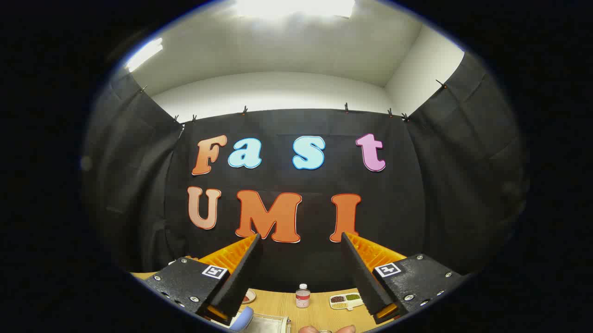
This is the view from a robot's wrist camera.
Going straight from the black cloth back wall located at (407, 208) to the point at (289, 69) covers 95 in.
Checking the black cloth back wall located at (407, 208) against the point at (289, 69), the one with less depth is the black cloth back wall located at (407, 208).
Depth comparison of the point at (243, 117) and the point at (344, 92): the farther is the point at (344, 92).
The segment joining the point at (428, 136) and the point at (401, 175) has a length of 19 in.
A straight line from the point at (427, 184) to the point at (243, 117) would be 53 in long.
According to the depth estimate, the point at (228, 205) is 29 in from the camera.
